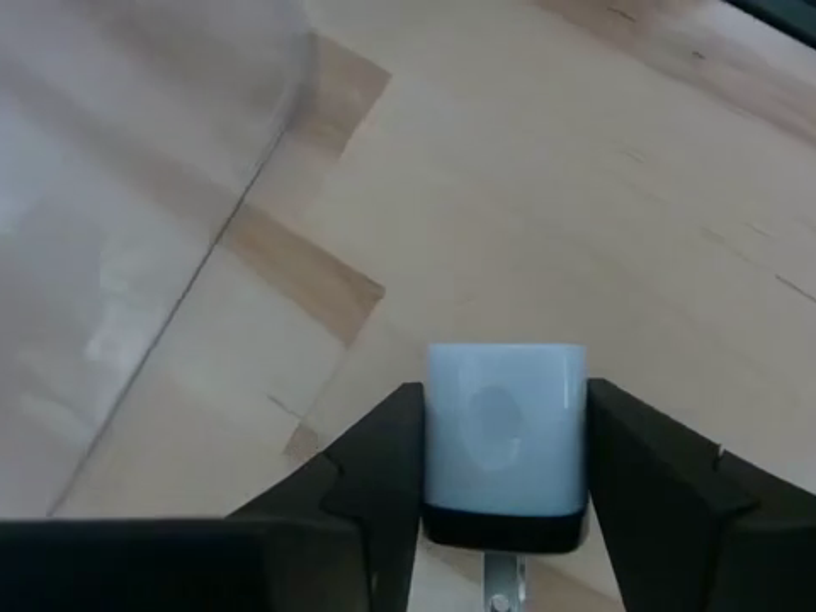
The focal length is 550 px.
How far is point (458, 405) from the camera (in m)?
0.094
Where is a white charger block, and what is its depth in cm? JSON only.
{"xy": [505, 417], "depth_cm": 9.2}
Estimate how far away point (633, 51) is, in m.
0.131
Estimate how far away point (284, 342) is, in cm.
12.6
